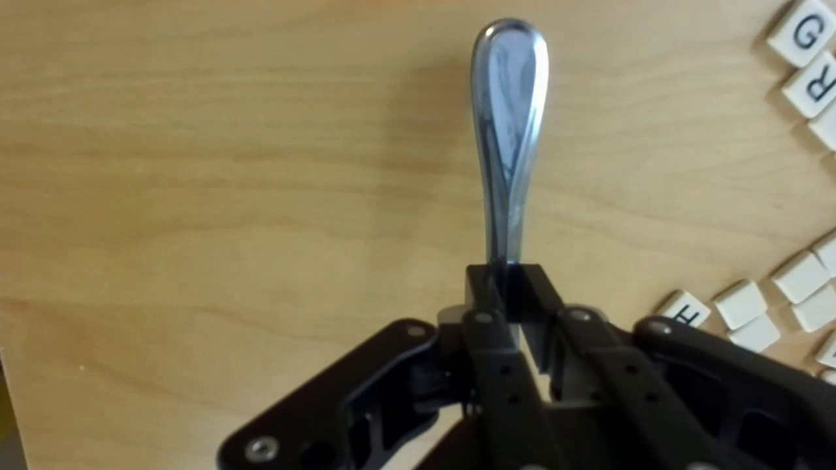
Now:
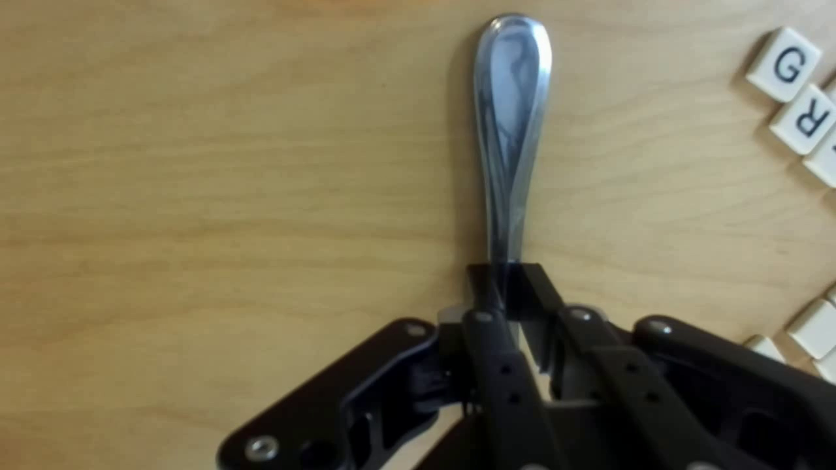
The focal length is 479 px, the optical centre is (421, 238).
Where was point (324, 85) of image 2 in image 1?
[375, 25]
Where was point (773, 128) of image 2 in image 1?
[785, 91]
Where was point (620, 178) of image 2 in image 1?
[637, 129]
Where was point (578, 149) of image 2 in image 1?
[602, 99]
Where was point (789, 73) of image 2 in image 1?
[806, 40]
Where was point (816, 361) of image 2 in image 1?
[794, 306]
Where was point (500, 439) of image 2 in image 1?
on the gripper
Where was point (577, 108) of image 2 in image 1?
[605, 60]
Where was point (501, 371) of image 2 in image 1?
on the gripper
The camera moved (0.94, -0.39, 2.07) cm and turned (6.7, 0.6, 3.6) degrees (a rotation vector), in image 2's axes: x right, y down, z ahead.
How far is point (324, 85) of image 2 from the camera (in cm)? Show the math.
Same point in image 1: (375, 25)
Lens distortion: small
Without the rotation = (375, 25) rotated by (-6.7, -0.6, -3.6) degrees = (361, 92)
Disparity in x = 361 - 324 = 37 px
Pixels from centre = 361 - 421 = -60 px
Depth = (focal length * move right - pixels from centre * move ahead) / disparity = (479 * 0.94 - (-60) * 2.07) / 37 = (450.26 - (-124.2)) / 37 = 574.46 / 37 = 15.5 cm
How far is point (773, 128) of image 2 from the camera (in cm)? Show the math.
Same point in image 1: (785, 91)
Lens distortion: small
Without the rotation = (785, 91) rotated by (-6.7, -0.6, -3.6) degrees = (758, 130)
Disparity in x = 758 - 773 = -15 px
Pixels from centre = 758 - 421 = 337 px
Depth = (focal length * move right - pixels from centre * move ahead) / disparity = (479 * 0.94 - 337 * 2.07) / (-15) = (450.26 - 697.59) / (-15) = -247.33 / (-15) = 16.5 cm
